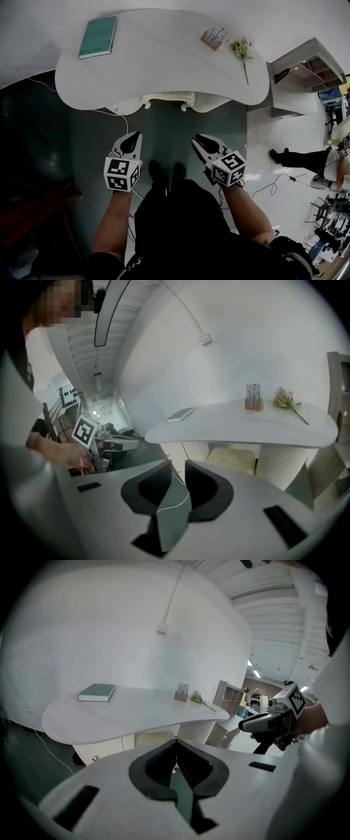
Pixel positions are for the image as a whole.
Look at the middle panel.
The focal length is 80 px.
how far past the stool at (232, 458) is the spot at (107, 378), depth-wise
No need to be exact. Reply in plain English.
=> How much farther the spot at (107, 378) is than the stool at (232, 458) from the camera: 1.9m.
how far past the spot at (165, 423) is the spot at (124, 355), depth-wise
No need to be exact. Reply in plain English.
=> How much farther the spot at (124, 355) is than the spot at (165, 423) from the camera: 0.6m.
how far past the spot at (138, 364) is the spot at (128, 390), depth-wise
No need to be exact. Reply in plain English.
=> How much farther the spot at (128, 390) is than the spot at (138, 364) from the camera: 0.7m.
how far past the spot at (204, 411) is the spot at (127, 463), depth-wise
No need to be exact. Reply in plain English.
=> How much farther the spot at (127, 463) is than the spot at (204, 411) from the camera: 1.0m.
